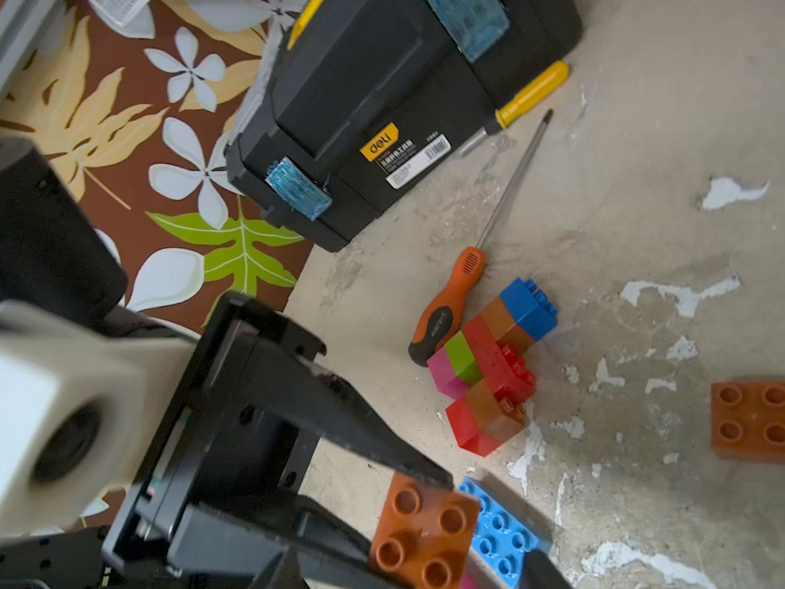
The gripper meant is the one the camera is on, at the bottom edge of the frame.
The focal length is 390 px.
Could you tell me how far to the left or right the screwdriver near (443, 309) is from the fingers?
3.1 cm right.
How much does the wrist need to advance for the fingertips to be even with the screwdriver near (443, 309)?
25.5 cm.
